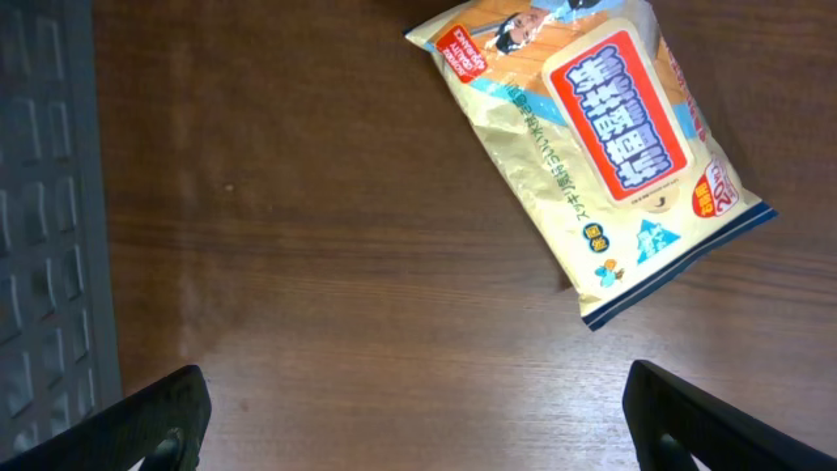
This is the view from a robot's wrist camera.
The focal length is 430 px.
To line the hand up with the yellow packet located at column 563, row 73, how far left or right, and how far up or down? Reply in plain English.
Translate 0.079m to the right and 0.050m up.

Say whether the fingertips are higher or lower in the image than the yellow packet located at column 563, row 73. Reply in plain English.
The fingertips are lower in the image.

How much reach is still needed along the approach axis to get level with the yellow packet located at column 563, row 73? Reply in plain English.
Still 0.178m.

